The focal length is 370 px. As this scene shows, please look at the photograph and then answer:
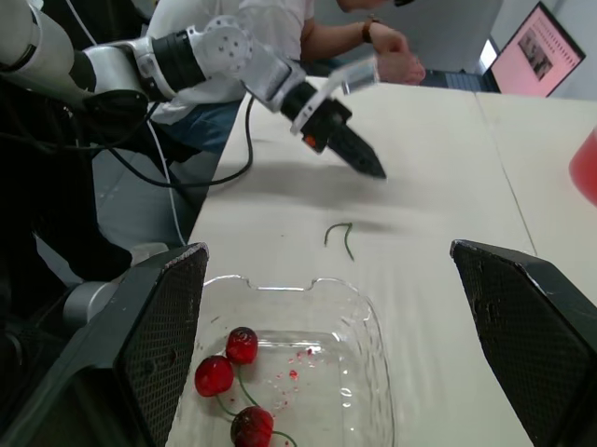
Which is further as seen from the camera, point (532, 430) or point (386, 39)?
point (386, 39)

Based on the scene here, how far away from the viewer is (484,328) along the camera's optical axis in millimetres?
87

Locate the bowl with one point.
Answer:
[367,326]

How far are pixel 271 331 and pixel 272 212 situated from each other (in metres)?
0.149

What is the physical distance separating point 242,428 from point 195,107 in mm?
772

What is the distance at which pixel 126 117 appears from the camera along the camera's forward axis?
38.1 centimetres

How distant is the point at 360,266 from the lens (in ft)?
1.278

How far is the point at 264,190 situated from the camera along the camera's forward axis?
0.460 metres

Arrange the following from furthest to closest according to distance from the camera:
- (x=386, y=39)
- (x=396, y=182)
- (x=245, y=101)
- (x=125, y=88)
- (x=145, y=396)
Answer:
(x=386, y=39), (x=245, y=101), (x=396, y=182), (x=125, y=88), (x=145, y=396)

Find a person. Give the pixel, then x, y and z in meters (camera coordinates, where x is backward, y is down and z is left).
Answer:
[281,28], at (-0.758, -0.411, 0.041)

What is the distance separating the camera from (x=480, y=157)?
20.48 inches

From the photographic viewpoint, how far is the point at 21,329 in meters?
0.336

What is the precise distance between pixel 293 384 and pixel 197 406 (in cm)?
8.0

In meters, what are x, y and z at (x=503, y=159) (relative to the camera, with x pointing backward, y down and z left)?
(-0.520, -0.094, -0.289)

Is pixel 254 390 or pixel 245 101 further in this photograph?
pixel 245 101

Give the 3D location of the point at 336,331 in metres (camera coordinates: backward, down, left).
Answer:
(-0.342, 0.099, -0.033)

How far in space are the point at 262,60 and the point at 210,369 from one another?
31.1cm

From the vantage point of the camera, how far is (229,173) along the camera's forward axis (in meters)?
0.481

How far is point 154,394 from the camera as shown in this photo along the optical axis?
0.065 m
